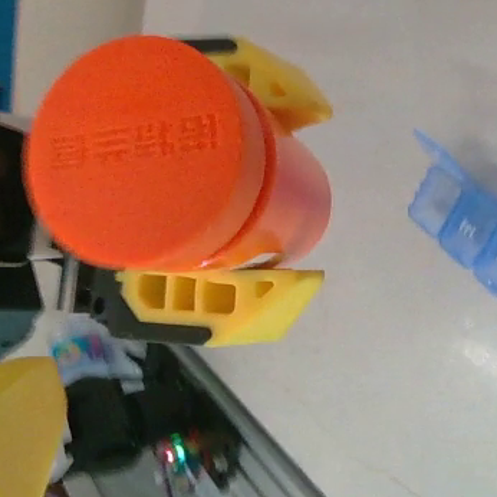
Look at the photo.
teleop here, will the orange cap @ 147,151 fit between the pads at 2 centimetres open?
Answer:
no
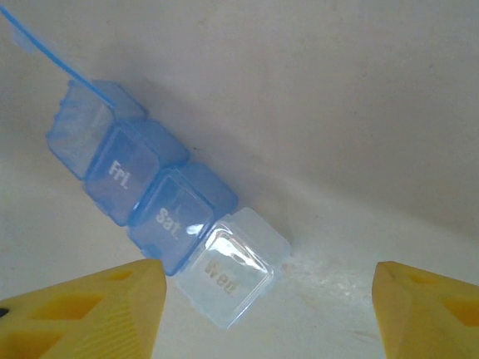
teleop here, will the translucent blue plastic compartment box @ 187,199 fit between the pads at 5.6 centimetres open?
Answer:
yes
